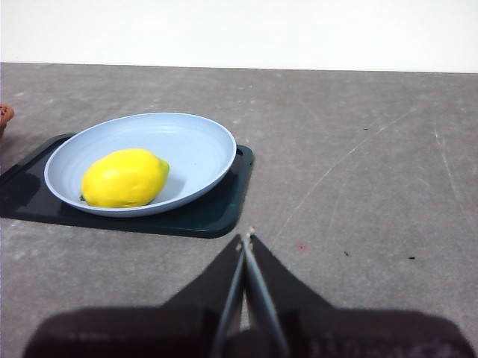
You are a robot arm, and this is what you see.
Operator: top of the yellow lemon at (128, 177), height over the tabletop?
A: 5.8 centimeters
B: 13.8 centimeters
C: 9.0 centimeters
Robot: A
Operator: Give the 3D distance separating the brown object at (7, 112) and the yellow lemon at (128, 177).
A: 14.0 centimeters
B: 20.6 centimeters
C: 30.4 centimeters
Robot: B
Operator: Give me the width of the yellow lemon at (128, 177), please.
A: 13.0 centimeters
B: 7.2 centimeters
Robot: B
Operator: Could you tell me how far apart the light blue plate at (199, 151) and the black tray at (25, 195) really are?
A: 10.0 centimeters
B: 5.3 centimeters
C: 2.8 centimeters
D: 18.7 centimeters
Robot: D
